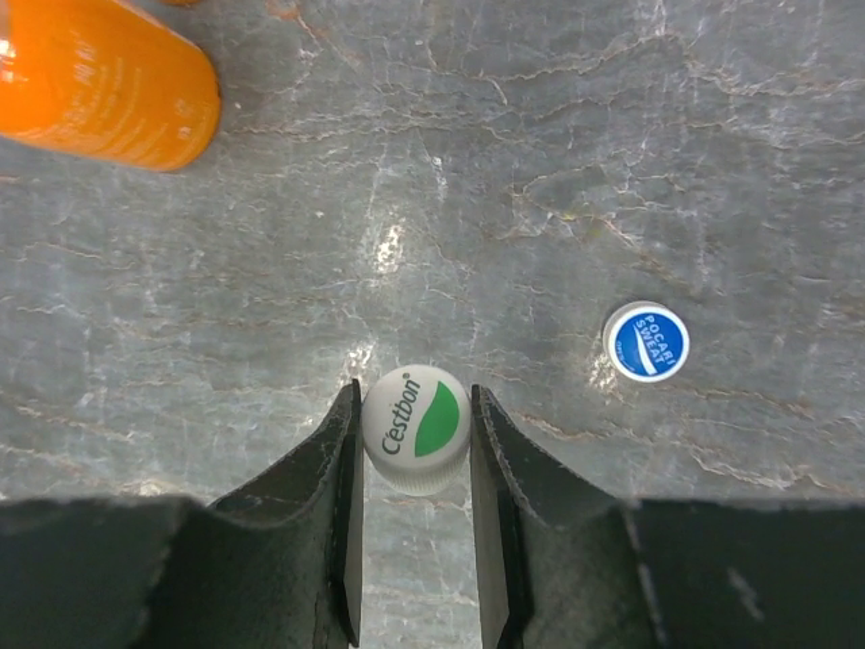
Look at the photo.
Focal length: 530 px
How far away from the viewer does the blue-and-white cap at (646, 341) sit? 19.8 cm
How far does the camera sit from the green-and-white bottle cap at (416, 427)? 13.6 cm
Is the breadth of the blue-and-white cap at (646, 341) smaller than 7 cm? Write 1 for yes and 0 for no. 1
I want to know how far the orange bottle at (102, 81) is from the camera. 17.9 cm
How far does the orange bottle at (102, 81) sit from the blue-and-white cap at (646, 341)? 21.4 cm
